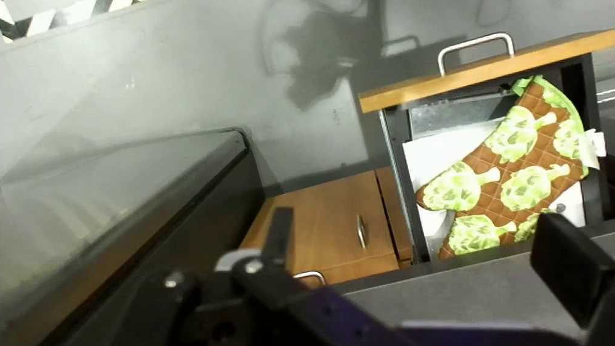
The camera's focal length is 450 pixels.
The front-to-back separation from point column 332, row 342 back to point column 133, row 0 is 1.34 meters.
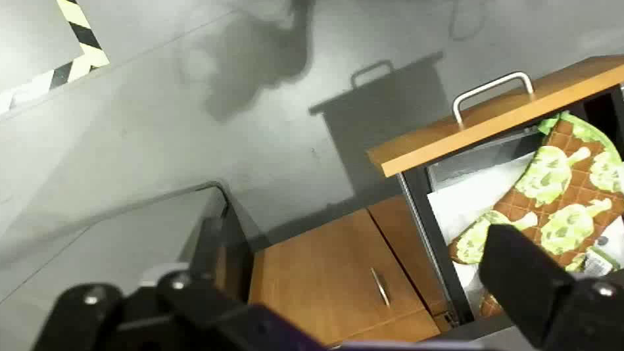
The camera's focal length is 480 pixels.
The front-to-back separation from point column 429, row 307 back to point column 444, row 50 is 0.62 meters.
